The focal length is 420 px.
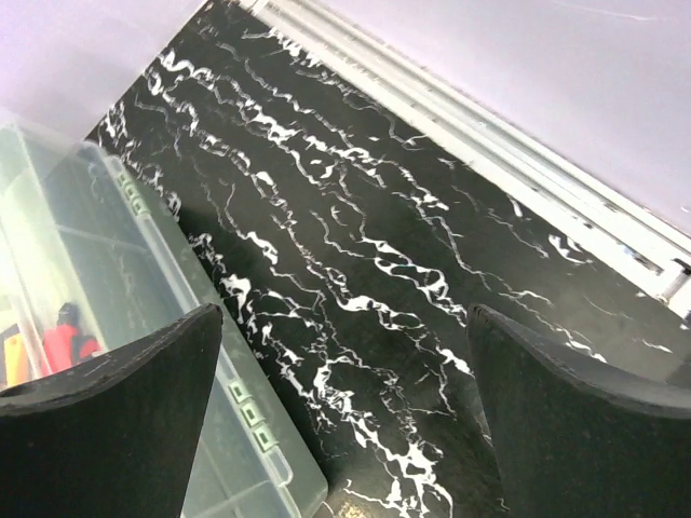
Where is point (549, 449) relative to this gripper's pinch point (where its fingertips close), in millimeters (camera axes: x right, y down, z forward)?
(44, 20, -59)

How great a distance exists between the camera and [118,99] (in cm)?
59.8

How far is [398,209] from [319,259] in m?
0.098

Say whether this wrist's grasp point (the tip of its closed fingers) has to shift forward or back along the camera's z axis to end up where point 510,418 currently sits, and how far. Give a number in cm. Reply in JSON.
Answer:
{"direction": "back", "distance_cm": 3.8}

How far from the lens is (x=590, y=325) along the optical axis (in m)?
0.359

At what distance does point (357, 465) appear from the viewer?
1.273ft

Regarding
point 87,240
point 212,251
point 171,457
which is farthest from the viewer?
point 212,251

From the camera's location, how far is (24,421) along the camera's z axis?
0.193 ft

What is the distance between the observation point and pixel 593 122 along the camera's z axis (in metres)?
0.365

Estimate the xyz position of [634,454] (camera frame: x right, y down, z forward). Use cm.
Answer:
(4.3, 2.9, 6.3)

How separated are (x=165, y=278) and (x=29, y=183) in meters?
0.123

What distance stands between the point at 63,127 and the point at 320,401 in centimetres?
51.1

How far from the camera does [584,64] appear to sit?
1.053 feet

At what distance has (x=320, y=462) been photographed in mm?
399

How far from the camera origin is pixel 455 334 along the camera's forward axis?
390 millimetres

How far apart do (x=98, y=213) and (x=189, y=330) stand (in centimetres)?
29.9

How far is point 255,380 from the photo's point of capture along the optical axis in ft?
1.368

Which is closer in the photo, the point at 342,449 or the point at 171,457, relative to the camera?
the point at 171,457

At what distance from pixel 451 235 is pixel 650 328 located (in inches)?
7.17

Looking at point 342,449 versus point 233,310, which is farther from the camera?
point 233,310

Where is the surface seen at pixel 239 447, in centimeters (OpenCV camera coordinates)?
(-7.7, 12.8, 29.3)

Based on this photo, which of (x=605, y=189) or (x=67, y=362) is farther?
(x=605, y=189)

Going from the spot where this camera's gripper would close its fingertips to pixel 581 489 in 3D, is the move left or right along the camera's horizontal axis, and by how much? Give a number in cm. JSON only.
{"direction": "right", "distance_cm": 4.5}

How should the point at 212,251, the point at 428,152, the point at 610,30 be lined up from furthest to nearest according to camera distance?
the point at 212,251 > the point at 428,152 > the point at 610,30

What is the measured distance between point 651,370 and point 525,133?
26.1 centimetres

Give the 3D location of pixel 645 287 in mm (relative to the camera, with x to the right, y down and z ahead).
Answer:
(252, 20, 356)

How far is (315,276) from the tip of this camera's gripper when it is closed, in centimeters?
29.7
